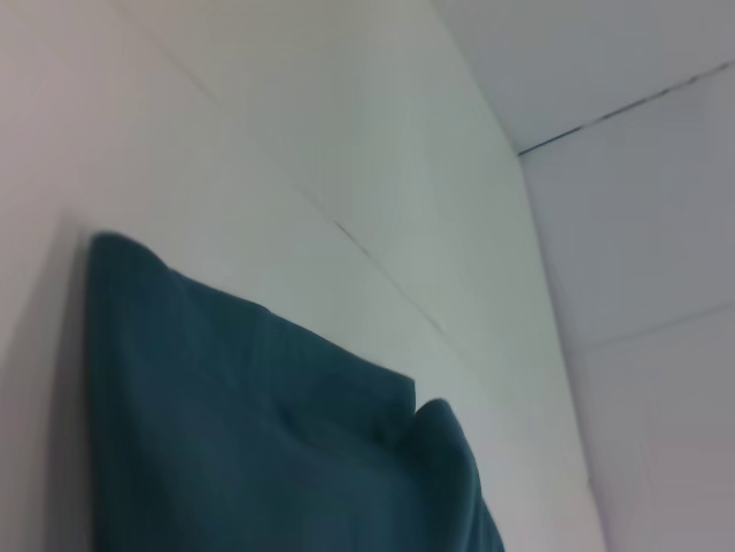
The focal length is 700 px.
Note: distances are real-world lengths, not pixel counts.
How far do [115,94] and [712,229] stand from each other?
34.05 inches

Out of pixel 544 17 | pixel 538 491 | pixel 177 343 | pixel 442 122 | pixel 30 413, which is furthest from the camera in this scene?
pixel 544 17

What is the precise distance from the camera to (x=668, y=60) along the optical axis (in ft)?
3.38

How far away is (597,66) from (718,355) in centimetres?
44.8

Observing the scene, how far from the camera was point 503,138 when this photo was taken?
3.682ft

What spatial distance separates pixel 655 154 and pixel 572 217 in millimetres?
146

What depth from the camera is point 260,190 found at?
0.38 m

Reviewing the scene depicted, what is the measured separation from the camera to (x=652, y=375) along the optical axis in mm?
907

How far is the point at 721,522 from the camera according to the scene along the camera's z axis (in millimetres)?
794

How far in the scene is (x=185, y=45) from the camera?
1.194 ft

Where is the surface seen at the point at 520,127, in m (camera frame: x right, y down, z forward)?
(0.258, -0.245, 1.125)

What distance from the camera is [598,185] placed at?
1.08 m

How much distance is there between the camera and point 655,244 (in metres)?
0.98

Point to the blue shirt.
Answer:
(264,437)

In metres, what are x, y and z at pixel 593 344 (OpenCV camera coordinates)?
(0.323, 0.089, 0.971)

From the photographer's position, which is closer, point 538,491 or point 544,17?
point 538,491

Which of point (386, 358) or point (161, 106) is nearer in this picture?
point (161, 106)

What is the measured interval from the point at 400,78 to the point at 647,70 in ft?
1.72
